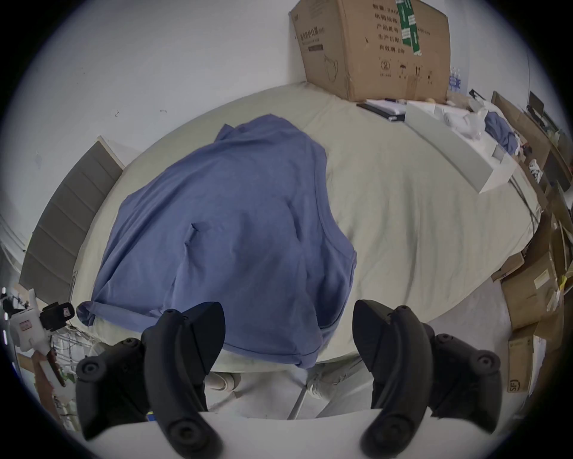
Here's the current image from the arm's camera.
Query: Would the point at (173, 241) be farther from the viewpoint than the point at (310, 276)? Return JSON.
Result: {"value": true}
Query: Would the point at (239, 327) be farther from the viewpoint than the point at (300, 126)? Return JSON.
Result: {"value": false}
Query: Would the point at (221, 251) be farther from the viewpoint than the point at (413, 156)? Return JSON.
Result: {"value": false}
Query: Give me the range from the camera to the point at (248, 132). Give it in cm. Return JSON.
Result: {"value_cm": 36.0}
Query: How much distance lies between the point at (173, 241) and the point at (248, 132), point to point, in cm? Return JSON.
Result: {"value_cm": 29.5}
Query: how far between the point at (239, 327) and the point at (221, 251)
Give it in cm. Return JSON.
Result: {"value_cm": 10.0}
